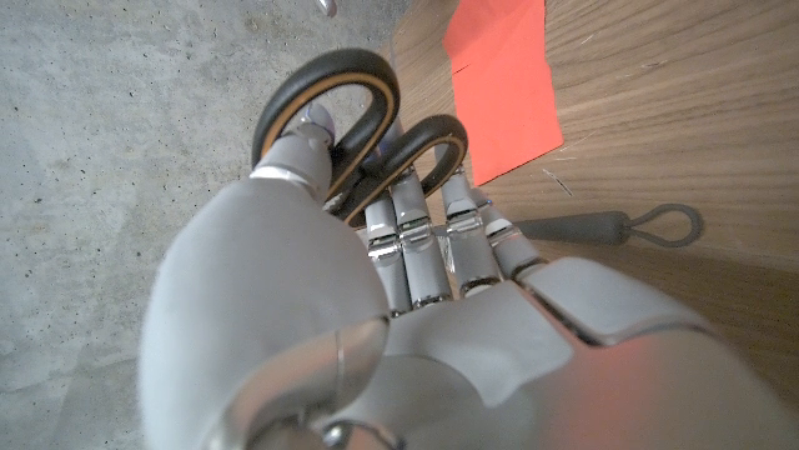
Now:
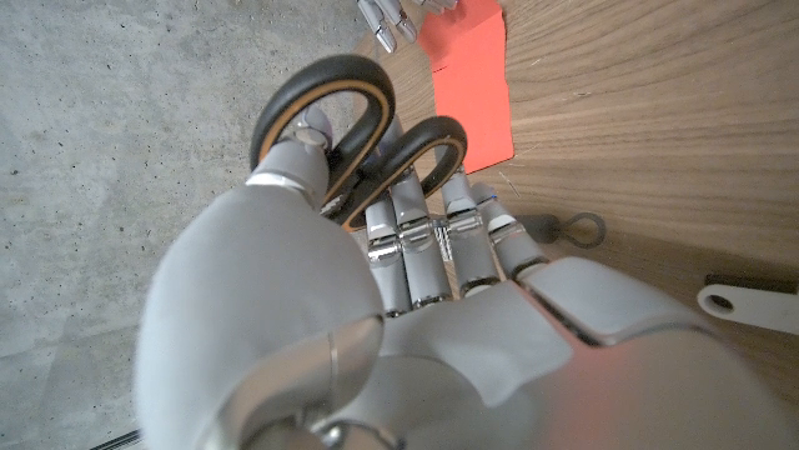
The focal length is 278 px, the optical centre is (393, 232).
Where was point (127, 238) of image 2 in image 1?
[144, 263]
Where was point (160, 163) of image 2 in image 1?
[178, 186]
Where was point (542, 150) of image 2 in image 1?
[601, 137]
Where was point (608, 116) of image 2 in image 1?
[695, 85]
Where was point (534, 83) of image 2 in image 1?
[587, 63]
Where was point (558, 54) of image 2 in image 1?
[618, 25]
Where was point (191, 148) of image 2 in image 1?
[208, 170]
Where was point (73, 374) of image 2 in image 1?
[85, 406]
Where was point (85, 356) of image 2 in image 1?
[99, 387]
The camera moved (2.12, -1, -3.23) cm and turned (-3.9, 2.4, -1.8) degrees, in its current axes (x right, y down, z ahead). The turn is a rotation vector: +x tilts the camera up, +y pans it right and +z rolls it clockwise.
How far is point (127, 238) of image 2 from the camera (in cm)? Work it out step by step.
Match in image 1: (144, 263)
Lens distortion: small
Corrected for the turn = (144, 263) rotated by (3.9, -2.4, 1.8) degrees = (123, 237)
Parallax in x = 123 − 127 = -4 px, too small to triangulate
Estimated depth ≈ 66.6 cm
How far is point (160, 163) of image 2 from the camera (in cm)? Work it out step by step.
Match in image 1: (178, 186)
Lens distortion: small
Corrected for the turn = (178, 186) rotated by (3.9, -2.4, 1.8) degrees = (157, 157)
Parallax in y = 157 − 163 = -6 px, too small to triangulate
Estimated depth ≈ 66.3 cm
